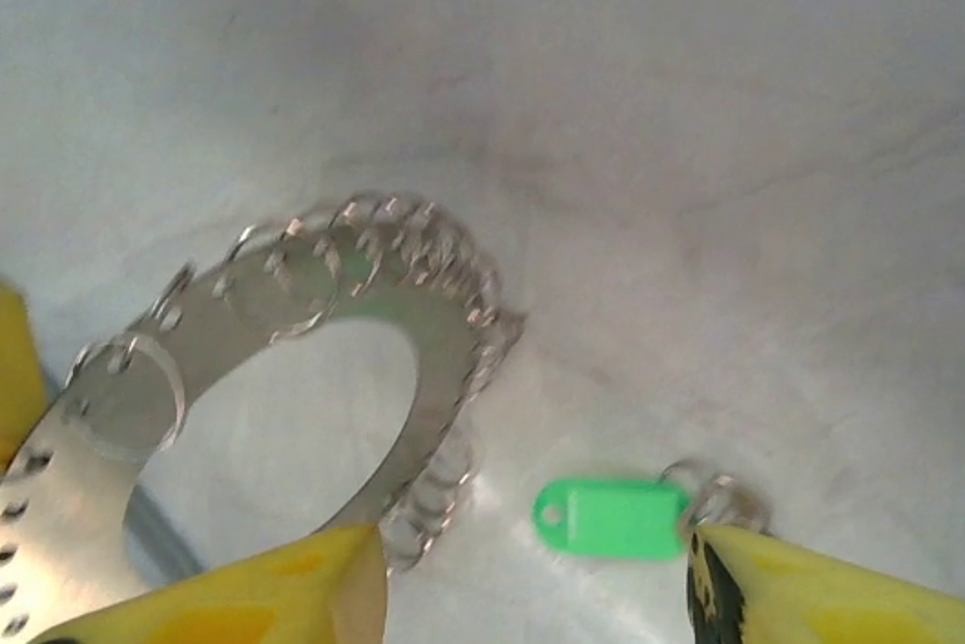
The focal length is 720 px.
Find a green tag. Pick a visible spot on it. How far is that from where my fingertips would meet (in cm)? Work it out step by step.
Where the fingertips would meet: pixel (535, 562), depth ≈ 9.3 cm
Green tag: pixel (582, 517), depth ≈ 21.3 cm
Ahead = object depth − fingertip depth = 21.3 − 9.3 = 12.0 cm
Right of the fingertips ≈ 1.6 cm
Down from the fingertips ≈ 3.2 cm
Distance = √(ahead² + right² + down²) = √(12.0² + 1.6² + 3.2²) = 12.5 cm
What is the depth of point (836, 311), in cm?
19.8
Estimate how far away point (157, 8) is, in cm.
36.4
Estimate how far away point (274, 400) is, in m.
0.29
